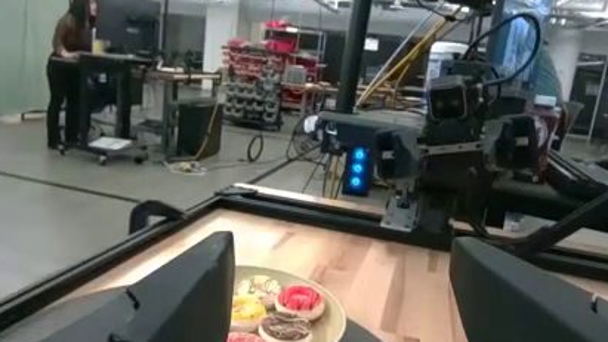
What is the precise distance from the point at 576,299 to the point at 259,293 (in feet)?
1.29

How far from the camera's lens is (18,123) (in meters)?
4.76

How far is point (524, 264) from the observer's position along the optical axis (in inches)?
3.87

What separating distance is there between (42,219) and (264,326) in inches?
99.83

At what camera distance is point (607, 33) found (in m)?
4.27

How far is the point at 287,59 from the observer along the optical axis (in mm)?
4550

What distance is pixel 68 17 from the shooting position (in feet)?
12.26

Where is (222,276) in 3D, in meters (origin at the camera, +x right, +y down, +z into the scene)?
(-0.016, 0.020, 0.094)

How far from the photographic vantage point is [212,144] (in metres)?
4.13

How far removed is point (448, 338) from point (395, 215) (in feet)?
0.76

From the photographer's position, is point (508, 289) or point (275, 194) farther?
point (275, 194)

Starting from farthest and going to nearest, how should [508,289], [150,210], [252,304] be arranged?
[150,210], [252,304], [508,289]

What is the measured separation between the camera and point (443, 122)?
1.877 feet

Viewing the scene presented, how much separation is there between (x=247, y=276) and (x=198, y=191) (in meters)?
2.71

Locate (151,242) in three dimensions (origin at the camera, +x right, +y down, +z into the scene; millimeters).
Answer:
(-186, 86, 583)

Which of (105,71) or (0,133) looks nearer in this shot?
(105,71)

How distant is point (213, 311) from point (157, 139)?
14.262 ft

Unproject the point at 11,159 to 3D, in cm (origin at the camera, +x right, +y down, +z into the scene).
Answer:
(-219.0, -8.9, 356.5)

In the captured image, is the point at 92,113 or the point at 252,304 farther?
the point at 92,113

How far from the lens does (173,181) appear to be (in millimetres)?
3315

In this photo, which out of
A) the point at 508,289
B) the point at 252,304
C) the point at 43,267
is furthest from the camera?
the point at 43,267

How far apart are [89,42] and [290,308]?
389.5 cm

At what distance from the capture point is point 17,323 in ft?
0.20
